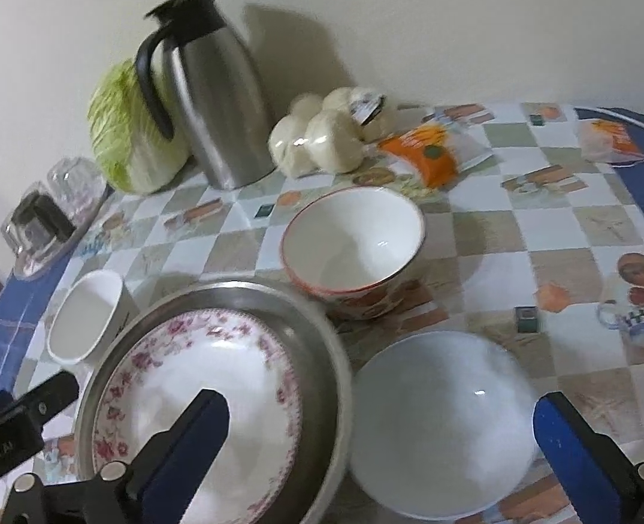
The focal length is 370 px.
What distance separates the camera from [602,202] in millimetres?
314

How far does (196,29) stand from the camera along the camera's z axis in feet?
1.182

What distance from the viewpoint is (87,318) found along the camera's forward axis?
36.9cm

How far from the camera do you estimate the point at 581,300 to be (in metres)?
0.253

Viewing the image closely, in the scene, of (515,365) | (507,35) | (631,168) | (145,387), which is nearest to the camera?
(515,365)

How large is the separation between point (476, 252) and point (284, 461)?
243 mm

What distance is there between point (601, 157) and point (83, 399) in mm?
613

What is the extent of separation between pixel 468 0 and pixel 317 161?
0.314 meters

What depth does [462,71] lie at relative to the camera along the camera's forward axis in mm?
464

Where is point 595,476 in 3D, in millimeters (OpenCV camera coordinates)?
(60, 48, 55)

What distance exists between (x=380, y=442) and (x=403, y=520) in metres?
0.059

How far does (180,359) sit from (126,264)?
24.6 cm

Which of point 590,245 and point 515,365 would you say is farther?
point 590,245

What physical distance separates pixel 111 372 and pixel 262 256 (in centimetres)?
19.4

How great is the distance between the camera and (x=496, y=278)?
0.294 m

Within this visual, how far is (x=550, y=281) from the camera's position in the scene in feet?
0.902

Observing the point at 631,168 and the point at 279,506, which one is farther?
the point at 631,168

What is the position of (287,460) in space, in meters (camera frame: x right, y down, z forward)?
(-0.023, 0.113, 0.190)

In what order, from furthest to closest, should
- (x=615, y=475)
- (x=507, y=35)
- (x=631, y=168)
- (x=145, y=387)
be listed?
(x=507, y=35)
(x=631, y=168)
(x=145, y=387)
(x=615, y=475)

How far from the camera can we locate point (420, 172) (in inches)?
15.26

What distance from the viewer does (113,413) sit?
251mm

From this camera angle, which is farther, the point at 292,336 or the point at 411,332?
the point at 411,332

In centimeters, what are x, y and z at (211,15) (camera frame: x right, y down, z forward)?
(-14.7, -29.9, 36.2)
